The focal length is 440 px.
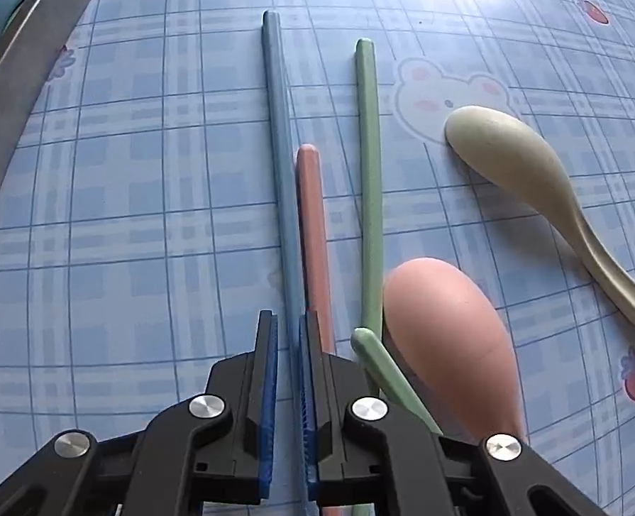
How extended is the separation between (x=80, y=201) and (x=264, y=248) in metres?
0.068

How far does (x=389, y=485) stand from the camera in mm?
65

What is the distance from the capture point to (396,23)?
189mm

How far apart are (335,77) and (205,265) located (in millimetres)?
95

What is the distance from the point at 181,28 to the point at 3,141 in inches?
3.61

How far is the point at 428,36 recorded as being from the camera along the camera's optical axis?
19.0 centimetres

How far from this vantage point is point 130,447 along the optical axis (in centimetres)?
7.4

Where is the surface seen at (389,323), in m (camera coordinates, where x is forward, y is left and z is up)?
(0.140, -0.024, -0.021)

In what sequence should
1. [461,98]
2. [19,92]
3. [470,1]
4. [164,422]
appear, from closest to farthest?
[164,422] < [19,92] < [461,98] < [470,1]

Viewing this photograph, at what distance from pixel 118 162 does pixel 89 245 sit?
33mm

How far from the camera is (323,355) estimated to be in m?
0.101

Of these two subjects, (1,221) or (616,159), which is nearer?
(1,221)

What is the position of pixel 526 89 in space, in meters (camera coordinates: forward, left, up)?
(0.191, -0.108, 0.082)

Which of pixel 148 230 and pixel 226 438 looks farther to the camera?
pixel 148 230

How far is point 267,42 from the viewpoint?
16.8cm

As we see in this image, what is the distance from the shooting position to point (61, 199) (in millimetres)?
137

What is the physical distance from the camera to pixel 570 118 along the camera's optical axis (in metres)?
0.192
